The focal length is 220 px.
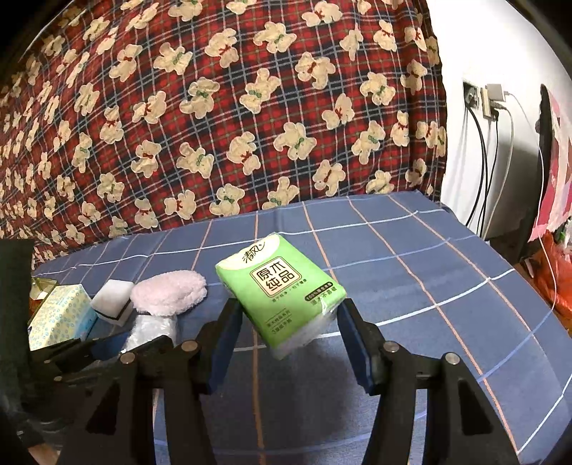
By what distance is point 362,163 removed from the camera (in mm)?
396

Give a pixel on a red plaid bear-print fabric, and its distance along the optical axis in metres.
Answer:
(222, 107), 0.312 metres

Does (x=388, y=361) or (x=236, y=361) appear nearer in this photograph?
(x=388, y=361)

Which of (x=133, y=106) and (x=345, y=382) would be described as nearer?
(x=345, y=382)

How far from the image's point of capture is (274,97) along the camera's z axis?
314mm

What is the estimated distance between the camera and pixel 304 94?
0.315 meters

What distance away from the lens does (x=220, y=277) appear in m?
0.131

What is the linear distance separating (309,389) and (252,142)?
371 millimetres

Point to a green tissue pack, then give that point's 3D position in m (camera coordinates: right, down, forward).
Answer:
[282, 290], at (-0.003, 0.023, 0.112)

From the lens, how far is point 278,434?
0.107 m

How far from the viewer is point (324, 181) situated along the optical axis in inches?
16.05

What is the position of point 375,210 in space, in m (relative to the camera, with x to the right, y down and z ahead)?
(0.155, -0.065, 0.368)

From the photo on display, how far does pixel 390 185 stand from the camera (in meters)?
0.428

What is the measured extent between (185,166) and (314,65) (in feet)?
0.977

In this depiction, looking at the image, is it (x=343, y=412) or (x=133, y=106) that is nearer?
(x=343, y=412)

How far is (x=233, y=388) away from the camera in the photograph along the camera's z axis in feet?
0.458

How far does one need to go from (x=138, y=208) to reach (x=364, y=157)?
1.543ft

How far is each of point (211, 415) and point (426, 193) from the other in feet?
1.726

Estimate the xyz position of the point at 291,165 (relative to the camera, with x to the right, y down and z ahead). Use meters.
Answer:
(0.006, -0.150, 0.386)
